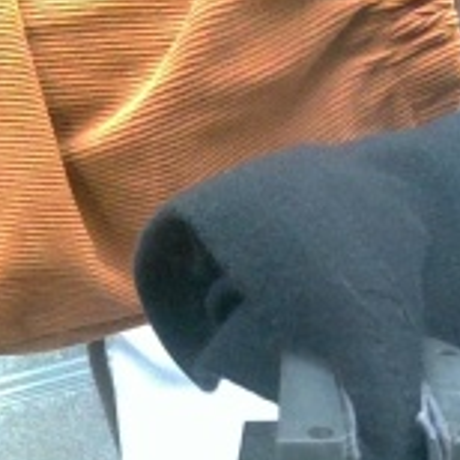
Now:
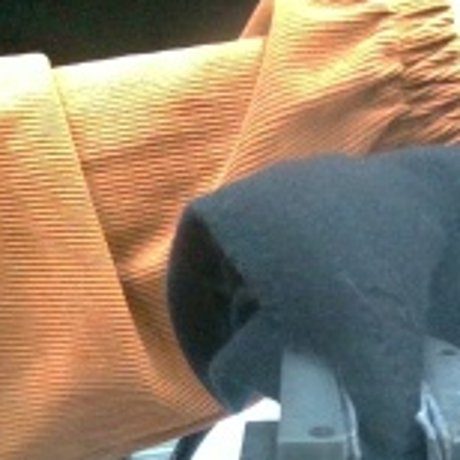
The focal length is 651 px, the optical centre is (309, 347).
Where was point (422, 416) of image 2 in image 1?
moved
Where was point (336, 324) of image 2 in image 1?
moved
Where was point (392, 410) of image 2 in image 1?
moved
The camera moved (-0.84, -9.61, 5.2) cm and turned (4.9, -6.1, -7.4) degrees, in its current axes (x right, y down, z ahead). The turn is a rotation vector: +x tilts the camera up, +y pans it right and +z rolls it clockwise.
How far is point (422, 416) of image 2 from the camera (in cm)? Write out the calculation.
Match in image 1: it moved, so can't triangulate
Estimated depth ≈ 9.1 cm
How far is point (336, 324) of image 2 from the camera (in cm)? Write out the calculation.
Match in image 1: it moved, so can't triangulate
Estimated depth ≈ 10.0 cm
